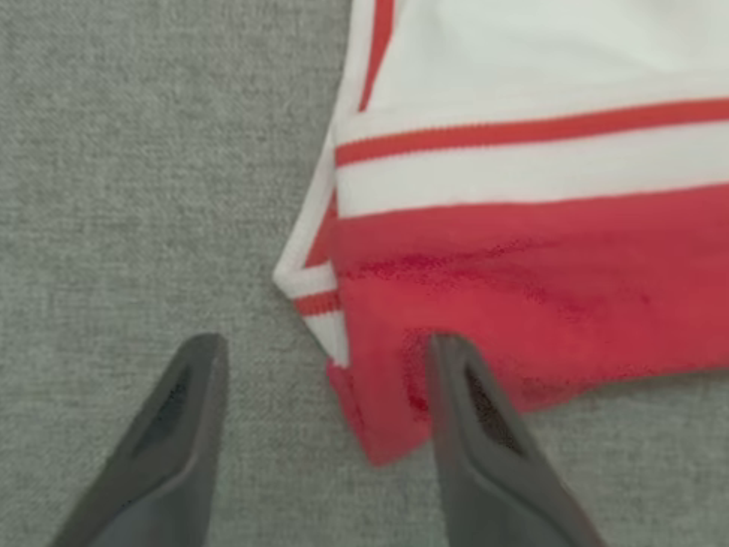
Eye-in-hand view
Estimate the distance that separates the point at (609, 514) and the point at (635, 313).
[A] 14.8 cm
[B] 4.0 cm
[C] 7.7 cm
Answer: [B]
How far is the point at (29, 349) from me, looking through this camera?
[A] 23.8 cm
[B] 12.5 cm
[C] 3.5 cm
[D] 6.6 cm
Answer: [B]
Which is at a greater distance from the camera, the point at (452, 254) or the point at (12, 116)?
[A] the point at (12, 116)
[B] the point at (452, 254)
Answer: [A]
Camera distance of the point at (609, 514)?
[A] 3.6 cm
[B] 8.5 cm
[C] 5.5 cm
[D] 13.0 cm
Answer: [D]
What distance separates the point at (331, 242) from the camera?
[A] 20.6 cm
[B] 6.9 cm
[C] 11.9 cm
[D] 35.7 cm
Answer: [C]
